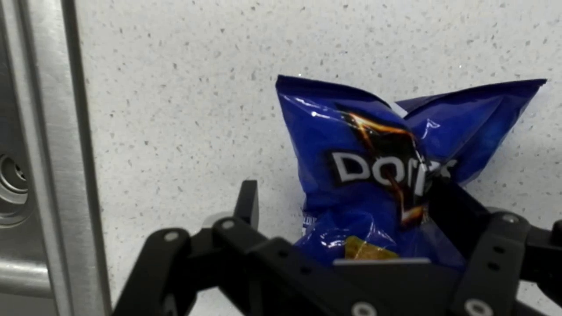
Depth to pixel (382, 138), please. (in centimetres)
Roughly 13.5 cm

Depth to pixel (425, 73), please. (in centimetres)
Roughly 18.4 cm

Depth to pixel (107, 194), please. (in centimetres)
Roughly 22.4 cm

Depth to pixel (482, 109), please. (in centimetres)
Roughly 13.6 cm

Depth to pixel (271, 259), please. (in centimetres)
Roughly 8.7 cm

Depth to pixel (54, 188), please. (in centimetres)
Roughly 22.4 cm

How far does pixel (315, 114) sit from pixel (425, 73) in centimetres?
Roughly 8.7 cm

